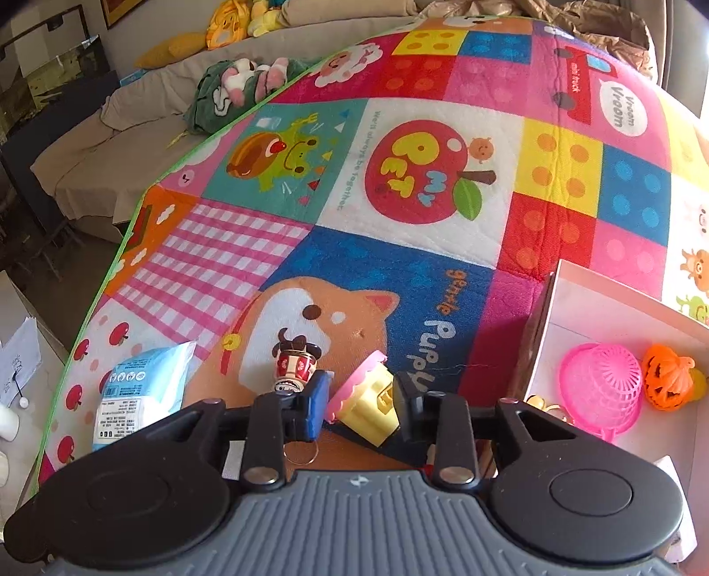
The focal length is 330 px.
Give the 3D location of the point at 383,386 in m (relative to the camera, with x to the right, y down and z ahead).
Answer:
(0.014, 0.051, 0.190)

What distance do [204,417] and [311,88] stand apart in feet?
1.679

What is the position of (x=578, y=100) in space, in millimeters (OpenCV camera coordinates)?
(265, -240, 279)

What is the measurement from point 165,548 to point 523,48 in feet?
1.779

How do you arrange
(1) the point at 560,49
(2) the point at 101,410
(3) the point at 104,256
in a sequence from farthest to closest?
(3) the point at 104,256
(1) the point at 560,49
(2) the point at 101,410

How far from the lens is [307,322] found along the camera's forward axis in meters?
0.280

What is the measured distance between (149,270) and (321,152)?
269 mm

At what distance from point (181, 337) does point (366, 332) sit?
174 mm

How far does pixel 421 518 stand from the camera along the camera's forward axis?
46 mm

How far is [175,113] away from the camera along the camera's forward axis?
4.234 feet

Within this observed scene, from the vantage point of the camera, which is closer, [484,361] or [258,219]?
[484,361]

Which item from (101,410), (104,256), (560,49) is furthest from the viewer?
(104,256)

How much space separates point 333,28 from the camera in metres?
0.804

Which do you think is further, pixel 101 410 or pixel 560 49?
pixel 560 49

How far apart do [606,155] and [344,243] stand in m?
0.322

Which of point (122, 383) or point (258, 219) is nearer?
point (122, 383)

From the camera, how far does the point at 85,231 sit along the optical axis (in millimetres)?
1389

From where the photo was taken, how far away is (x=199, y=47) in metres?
1.095

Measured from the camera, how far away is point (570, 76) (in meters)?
0.282

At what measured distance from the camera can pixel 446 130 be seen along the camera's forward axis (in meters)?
0.336

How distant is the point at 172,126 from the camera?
44.25 inches

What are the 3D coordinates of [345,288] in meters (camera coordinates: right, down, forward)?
(-0.013, -0.011, 0.301)

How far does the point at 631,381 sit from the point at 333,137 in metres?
0.419
